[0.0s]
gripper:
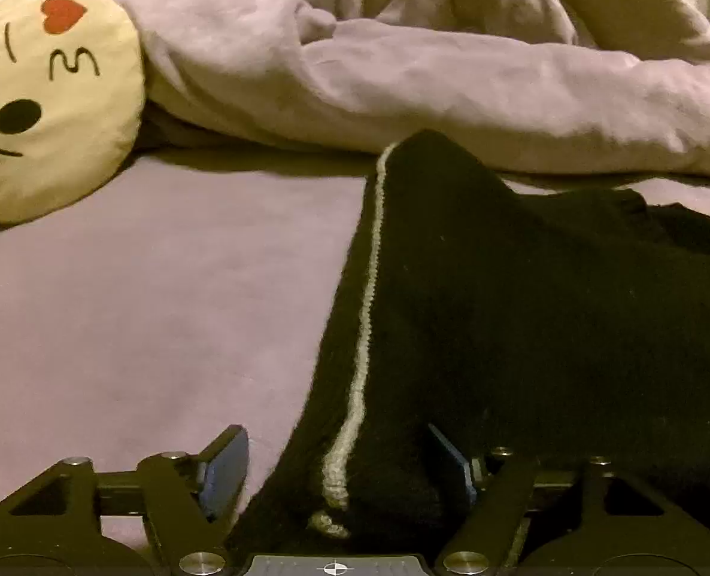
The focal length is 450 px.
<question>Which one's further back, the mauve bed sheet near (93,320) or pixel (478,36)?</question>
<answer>Farther: pixel (478,36)</answer>
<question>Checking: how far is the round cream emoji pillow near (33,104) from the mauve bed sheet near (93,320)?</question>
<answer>Around 279 mm.</answer>
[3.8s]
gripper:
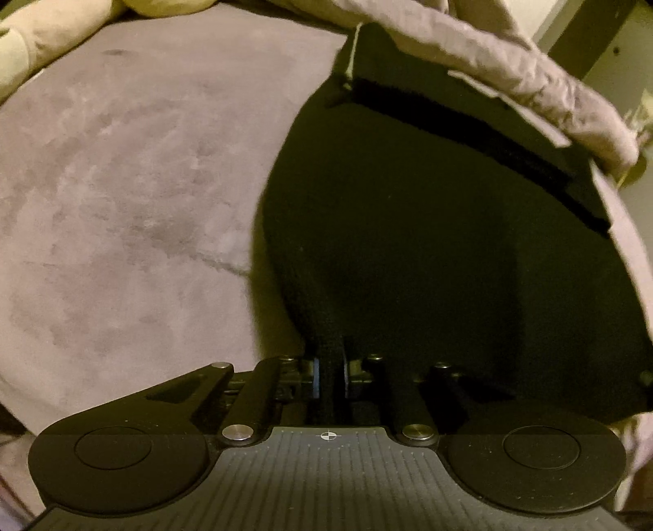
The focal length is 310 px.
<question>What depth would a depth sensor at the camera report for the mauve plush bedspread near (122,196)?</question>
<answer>181 mm from the camera.</answer>
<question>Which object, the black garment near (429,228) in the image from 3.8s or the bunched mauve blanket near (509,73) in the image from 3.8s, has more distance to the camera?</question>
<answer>The bunched mauve blanket is further.</answer>
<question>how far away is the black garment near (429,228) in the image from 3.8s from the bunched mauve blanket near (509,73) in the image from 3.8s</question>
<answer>Straight line: 617 mm.</answer>
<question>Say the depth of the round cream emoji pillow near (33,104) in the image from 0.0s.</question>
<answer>Looks like 332 mm.</answer>
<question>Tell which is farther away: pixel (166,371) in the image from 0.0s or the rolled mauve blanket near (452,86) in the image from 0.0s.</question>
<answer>The rolled mauve blanket near (452,86) in the image from 0.0s is the farther one.</answer>
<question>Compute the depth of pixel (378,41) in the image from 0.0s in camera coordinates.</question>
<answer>Estimated at 384 mm.</answer>
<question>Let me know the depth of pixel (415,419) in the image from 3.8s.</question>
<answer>That's 65 mm.</answer>
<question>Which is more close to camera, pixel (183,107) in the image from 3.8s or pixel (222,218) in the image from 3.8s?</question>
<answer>I'd say pixel (222,218) in the image from 3.8s.</answer>
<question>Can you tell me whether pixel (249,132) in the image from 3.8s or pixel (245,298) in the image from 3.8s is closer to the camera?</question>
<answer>Pretty sure it's pixel (245,298) in the image from 3.8s.</answer>
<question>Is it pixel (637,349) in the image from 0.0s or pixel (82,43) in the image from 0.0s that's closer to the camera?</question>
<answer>Should be pixel (637,349) in the image from 0.0s.</answer>
